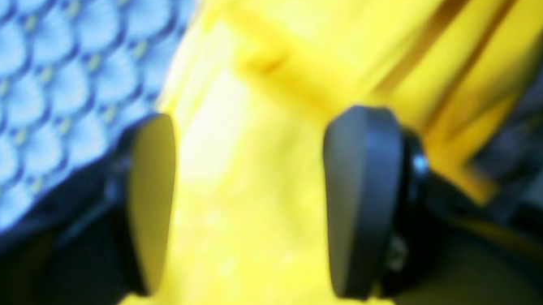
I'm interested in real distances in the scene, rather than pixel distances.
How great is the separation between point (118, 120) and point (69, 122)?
1.13 inches

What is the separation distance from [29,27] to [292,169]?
6.53 inches

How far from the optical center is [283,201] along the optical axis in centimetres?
19.4

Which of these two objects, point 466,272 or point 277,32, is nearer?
point 466,272

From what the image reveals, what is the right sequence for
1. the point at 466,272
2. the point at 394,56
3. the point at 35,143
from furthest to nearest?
the point at 35,143 > the point at 394,56 > the point at 466,272

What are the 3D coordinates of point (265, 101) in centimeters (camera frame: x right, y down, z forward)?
(-0.3, -2.1, 18.8)

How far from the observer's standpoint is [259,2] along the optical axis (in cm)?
19.7

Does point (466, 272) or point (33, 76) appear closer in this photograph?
point (466, 272)

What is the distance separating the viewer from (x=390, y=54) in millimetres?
184

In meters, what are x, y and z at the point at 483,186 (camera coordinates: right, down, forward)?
(0.104, 0.017, 0.221)

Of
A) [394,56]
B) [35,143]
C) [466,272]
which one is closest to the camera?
[466,272]

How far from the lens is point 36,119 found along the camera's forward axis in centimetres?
24.2

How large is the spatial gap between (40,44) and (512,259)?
0.25 meters

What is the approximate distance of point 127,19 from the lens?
0.23 metres

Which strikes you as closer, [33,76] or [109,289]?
[109,289]

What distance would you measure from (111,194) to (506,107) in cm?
19.6

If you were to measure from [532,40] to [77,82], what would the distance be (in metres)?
0.23

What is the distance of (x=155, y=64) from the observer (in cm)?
23.4

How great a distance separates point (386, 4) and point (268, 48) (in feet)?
0.17

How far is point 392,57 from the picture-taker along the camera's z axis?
184 millimetres

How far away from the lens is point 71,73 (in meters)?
0.24

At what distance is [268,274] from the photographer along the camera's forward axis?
0.20 metres

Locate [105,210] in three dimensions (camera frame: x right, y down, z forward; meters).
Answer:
(-0.032, 0.011, 0.084)
